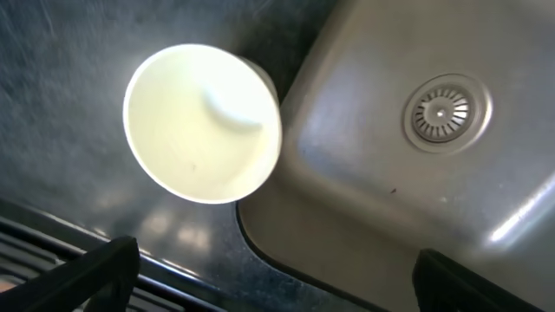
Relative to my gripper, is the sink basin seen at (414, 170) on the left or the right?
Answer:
Right.
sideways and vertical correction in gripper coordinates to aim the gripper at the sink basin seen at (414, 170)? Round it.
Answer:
It's 14 centimeters to the right and 7 centimeters down in the gripper's frame.
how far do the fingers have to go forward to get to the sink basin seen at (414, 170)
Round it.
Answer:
19 centimeters or so.
